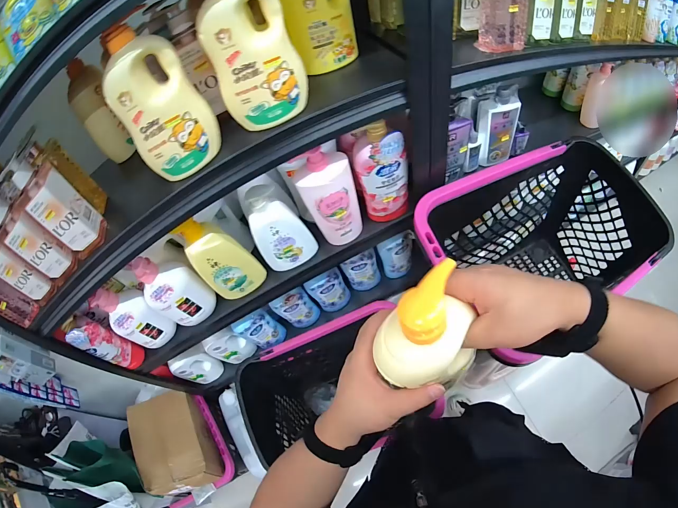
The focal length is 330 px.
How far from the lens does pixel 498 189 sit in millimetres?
677

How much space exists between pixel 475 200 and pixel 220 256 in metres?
0.557

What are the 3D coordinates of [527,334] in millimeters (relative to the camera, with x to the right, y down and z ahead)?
(150, 66, 225)

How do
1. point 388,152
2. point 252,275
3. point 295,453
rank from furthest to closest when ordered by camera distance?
point 252,275 → point 388,152 → point 295,453

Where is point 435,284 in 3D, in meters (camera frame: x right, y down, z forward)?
(0.067, 0.021, 0.218)

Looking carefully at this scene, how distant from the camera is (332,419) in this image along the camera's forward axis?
31.3cm

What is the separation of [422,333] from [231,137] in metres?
0.378

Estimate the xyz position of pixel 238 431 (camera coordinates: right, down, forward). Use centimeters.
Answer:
(-36.0, 56.7, 92.8)

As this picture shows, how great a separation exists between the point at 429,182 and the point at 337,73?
11.33 inches

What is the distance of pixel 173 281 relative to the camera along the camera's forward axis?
1.918 ft

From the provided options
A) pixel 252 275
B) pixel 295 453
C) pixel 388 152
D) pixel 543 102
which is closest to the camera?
pixel 295 453

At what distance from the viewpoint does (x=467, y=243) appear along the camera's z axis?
2.648 ft

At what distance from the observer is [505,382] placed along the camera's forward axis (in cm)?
113.4

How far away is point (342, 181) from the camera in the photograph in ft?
1.863

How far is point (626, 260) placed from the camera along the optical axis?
2.011 ft

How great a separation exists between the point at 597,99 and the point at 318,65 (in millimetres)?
779

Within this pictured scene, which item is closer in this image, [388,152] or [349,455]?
[349,455]

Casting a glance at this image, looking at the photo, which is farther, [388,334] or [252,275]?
[252,275]

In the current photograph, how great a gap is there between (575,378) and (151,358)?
1610 millimetres

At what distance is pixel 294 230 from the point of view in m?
0.626

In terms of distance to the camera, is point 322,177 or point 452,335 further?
point 322,177

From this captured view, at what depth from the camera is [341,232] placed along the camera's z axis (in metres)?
0.665

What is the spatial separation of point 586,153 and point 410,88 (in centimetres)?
54.2
